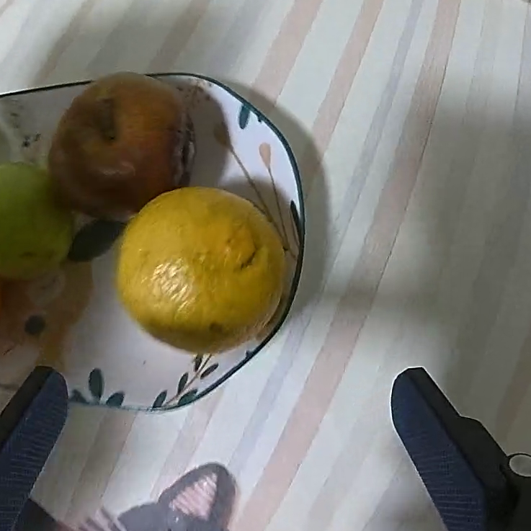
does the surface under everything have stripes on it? yes, it has pale pinkish and greyish stripes.
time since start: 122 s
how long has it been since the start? it's been 122 s since the start.
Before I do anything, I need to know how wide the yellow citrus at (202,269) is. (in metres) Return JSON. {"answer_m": 0.061}
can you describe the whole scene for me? a white plate with a dark rim and a painted leaf pattern sits on a striped cloth, holding a yellow citrus fruit, a reddish-brown round fruit and a green one that's partly cut off. two dark gripper fingers poke in from the lower left and lower right. there's also a grey cat-like ear with a pink inside printed near the bottom.
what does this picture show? it shows a few pieces of fruit on a decorated plate on a striped surface, with a gripper's dark fingers at the edges.
